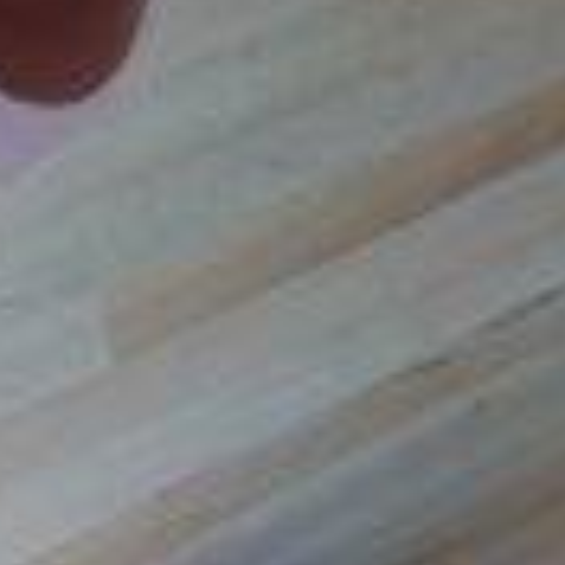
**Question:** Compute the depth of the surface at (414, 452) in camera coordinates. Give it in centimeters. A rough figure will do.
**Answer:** 53 cm.

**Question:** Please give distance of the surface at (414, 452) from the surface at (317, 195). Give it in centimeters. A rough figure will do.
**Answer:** 16 cm.

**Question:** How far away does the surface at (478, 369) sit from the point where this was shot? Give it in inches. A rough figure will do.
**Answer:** 21 in.

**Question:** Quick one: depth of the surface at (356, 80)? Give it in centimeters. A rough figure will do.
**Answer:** 44 cm.

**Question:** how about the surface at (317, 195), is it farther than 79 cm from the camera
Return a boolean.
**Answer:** False

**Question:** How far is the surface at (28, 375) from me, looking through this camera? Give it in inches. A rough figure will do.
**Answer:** 17 in.

